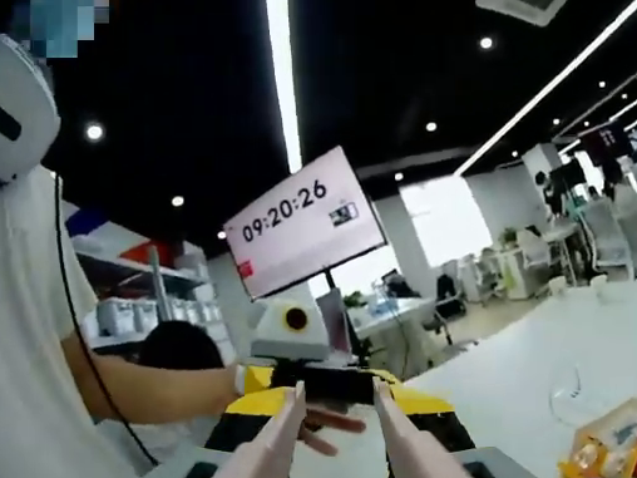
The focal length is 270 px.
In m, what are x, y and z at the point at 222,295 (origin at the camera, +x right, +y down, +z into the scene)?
(-1.819, 1.025, 4.701)

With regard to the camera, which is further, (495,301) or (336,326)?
(495,301)

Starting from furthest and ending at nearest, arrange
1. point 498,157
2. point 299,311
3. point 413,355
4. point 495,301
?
1. point 498,157
2. point 495,301
3. point 413,355
4. point 299,311

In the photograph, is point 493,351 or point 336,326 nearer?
point 493,351

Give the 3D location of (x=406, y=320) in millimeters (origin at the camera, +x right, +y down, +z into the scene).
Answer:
(765, 703, 2142)

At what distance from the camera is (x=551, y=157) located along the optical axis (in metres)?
3.980

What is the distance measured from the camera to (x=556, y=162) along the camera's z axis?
3.938 metres

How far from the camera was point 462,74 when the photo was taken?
96.95 inches

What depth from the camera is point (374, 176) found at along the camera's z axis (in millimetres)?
4506

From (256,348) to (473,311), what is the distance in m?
4.318

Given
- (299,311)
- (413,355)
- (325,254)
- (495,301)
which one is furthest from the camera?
(495,301)

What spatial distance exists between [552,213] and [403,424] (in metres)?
4.930

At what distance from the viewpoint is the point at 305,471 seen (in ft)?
1.281

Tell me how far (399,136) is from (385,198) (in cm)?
181.0

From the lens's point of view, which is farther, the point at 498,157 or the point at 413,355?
the point at 498,157

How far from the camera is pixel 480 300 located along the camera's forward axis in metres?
3.825

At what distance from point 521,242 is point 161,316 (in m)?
4.097

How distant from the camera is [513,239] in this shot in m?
3.310

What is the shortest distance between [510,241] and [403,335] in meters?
2.639

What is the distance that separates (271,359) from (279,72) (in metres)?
1.921

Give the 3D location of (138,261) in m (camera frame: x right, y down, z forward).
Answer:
(-2.035, 0.197, 2.494)

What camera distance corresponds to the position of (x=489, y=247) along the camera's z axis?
3.831 meters

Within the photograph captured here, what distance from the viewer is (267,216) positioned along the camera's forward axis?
968 millimetres
